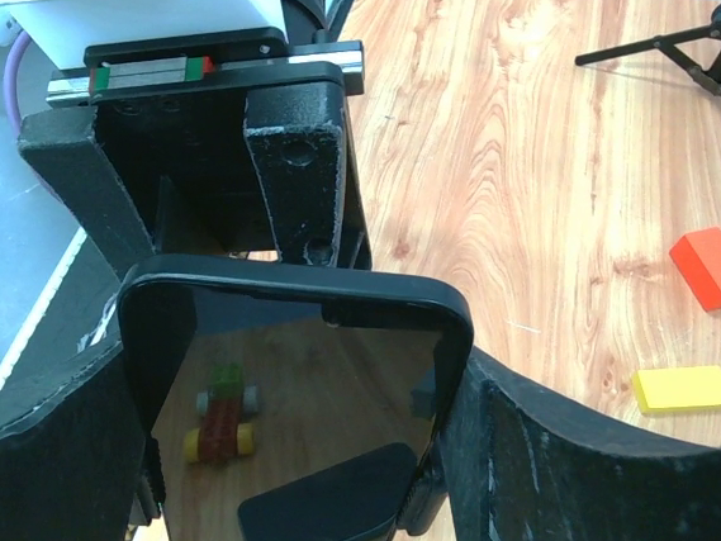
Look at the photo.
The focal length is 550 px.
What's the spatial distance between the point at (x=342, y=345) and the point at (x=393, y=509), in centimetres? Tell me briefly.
A string stretched from the point at (x=342, y=345) to the point at (x=393, y=509) would measure 6.1cm.
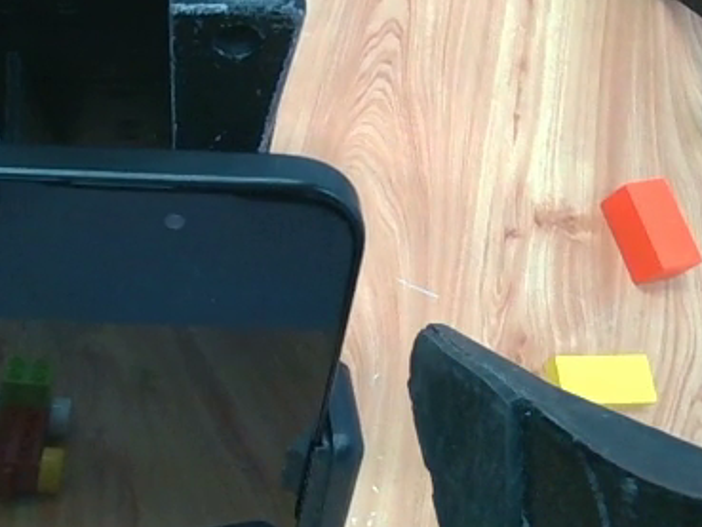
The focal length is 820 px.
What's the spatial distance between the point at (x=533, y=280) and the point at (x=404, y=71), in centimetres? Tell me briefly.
A string stretched from the point at (x=533, y=280) to the point at (x=404, y=71) would measure 14.1cm.
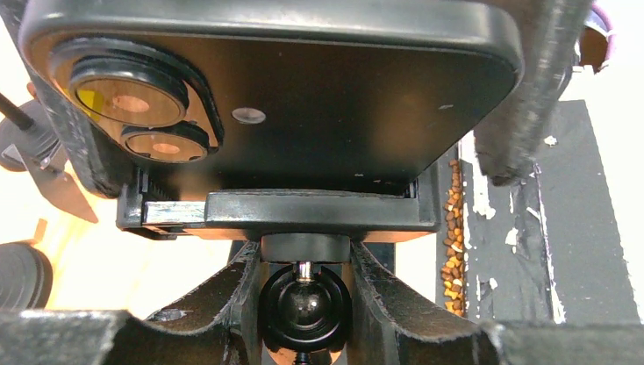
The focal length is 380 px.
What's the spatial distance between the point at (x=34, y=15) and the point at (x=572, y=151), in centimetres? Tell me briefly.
A string stretched from the point at (x=34, y=15) to the point at (x=572, y=151) would measure 39.8cm.
